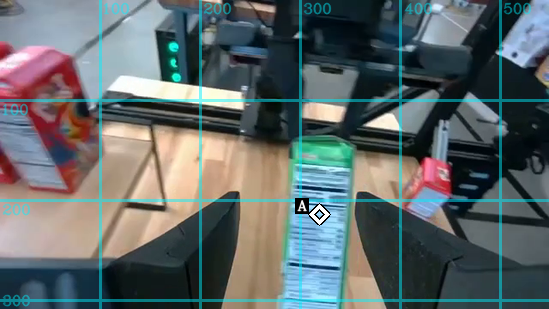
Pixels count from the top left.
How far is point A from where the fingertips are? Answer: ~72mm.
